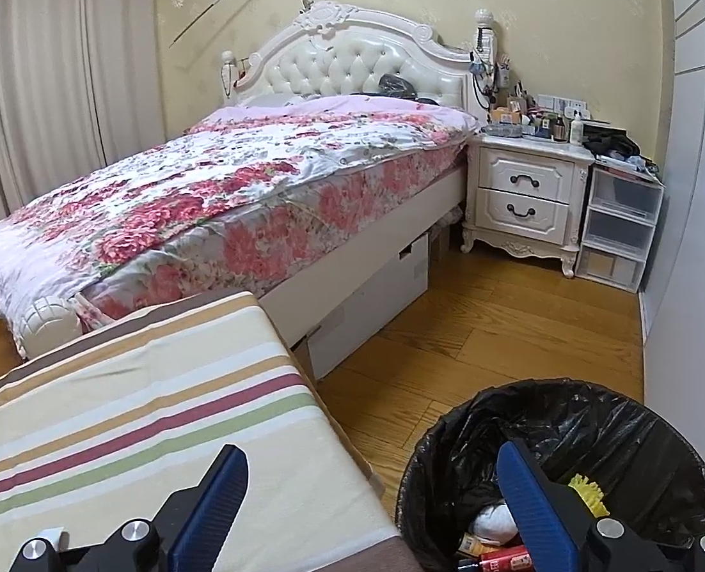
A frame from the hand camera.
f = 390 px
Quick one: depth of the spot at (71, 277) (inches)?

18.8

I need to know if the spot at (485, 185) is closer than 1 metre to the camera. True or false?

false

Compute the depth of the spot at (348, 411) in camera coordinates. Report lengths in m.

1.057

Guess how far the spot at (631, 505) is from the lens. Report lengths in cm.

24.7

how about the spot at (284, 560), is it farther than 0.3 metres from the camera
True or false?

false

